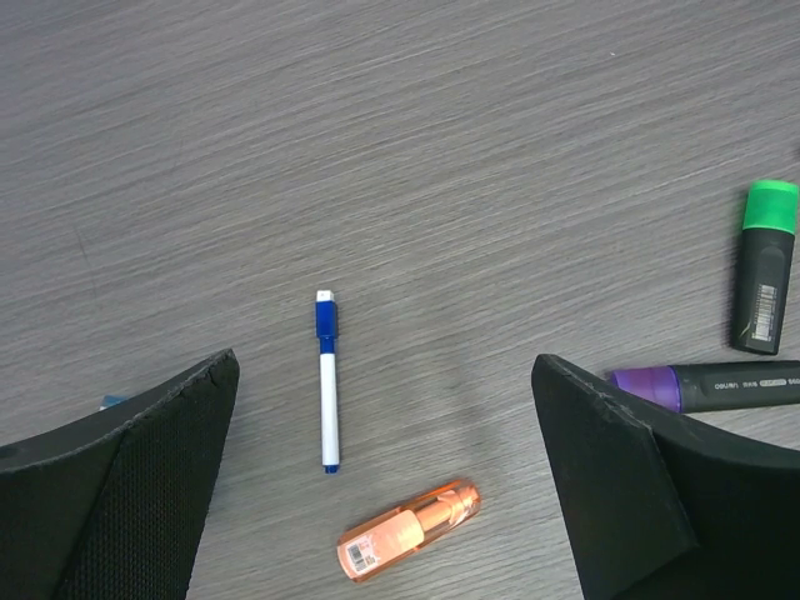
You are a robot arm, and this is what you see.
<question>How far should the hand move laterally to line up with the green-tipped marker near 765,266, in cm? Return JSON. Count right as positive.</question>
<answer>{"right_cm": 21.6}</answer>
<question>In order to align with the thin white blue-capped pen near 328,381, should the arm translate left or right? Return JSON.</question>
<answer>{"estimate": "left"}</answer>
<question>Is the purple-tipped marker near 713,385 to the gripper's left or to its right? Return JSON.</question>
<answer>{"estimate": "right"}</answer>
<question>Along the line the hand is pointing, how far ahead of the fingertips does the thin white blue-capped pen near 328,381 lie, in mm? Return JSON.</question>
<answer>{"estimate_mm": 73}</answer>
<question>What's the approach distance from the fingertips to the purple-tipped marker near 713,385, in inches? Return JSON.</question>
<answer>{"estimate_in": 2.1}</answer>
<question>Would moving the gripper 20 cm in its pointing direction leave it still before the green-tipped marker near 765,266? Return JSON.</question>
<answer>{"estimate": false}</answer>
